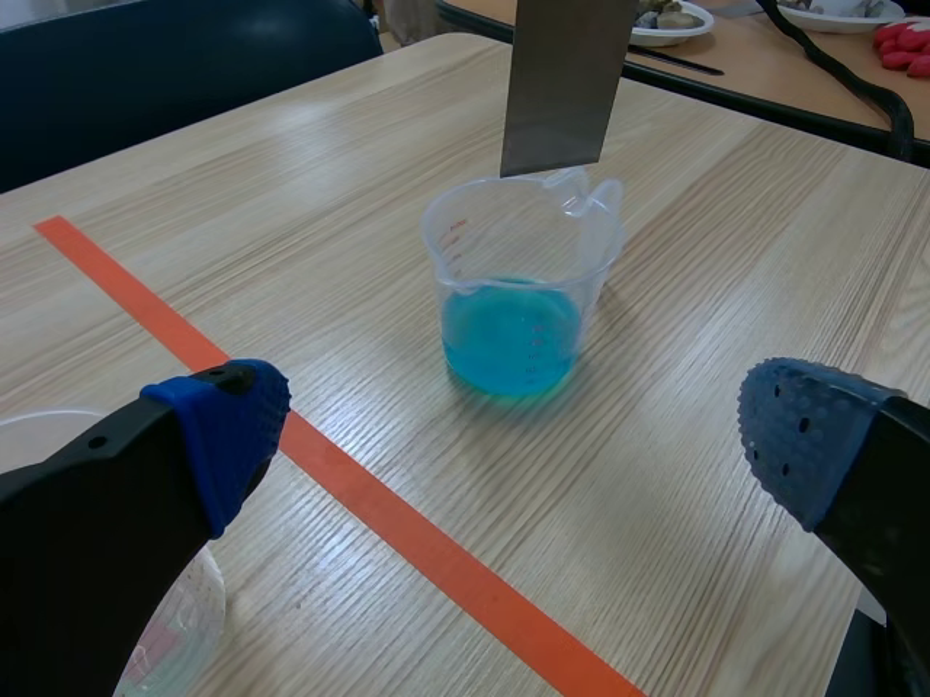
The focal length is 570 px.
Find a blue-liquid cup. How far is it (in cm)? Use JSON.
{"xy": [525, 247], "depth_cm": 32.6}
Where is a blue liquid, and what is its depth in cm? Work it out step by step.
Pixel: (509, 337)
Endpoints: (443, 347), (578, 333)
Span in the image = √((578 − 443)² + (347 − 333)²) = 136 px
True span ≈ 7.1 cm
Depth = focal length × true span / span in the image = 570 × 7.1 / 136 = 29.8 cm
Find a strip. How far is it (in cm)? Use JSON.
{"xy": [563, 661], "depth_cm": 22.2}
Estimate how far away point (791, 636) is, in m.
0.23
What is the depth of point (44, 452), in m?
0.20
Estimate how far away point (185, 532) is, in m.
0.09
